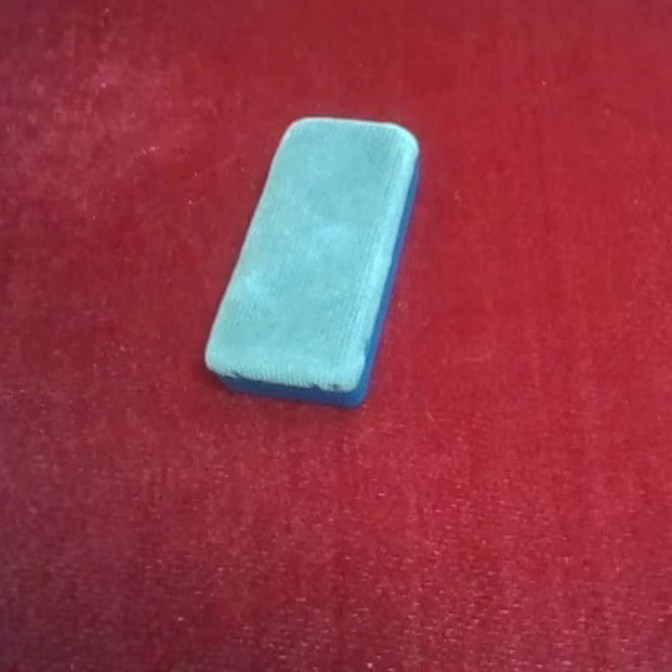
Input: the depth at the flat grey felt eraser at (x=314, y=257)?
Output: About 40.0 cm from the camera.
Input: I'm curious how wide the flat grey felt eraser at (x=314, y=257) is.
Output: My estimate is 5.6 cm.
